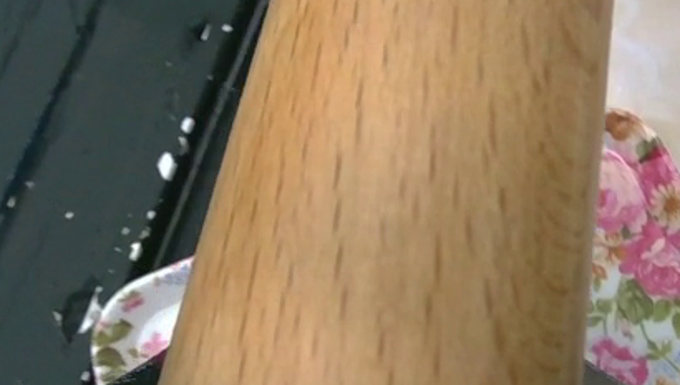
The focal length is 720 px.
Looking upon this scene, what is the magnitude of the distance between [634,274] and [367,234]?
0.204 m

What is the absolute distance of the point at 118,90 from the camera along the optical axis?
0.304m

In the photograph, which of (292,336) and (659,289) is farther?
(659,289)

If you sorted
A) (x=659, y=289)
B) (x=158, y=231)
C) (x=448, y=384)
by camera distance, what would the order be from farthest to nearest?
(x=158, y=231)
(x=659, y=289)
(x=448, y=384)

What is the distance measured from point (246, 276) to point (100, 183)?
0.776ft

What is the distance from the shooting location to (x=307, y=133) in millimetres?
78

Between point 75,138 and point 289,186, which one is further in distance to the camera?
point 75,138

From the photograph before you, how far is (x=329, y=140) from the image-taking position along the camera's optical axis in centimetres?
7.7

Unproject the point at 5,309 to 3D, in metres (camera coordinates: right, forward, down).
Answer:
(-0.128, 0.286, 0.045)

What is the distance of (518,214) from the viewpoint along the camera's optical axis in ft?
0.246

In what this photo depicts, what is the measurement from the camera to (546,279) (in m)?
0.075

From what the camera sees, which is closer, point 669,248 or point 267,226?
point 267,226

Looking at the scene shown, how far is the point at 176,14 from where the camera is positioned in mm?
310

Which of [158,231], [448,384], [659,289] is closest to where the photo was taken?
[448,384]

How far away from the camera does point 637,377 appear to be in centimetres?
8.4

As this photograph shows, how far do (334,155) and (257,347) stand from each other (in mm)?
21

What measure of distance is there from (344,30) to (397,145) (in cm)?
1.7

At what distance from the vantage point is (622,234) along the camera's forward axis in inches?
9.84

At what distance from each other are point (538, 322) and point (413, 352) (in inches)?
0.57

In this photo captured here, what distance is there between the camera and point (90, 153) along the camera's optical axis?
0.978 ft

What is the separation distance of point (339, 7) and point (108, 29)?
25.2 centimetres

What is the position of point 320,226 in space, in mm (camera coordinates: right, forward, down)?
(-2, 73, 3)

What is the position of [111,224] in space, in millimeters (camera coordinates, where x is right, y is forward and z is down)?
(-89, 289, 12)
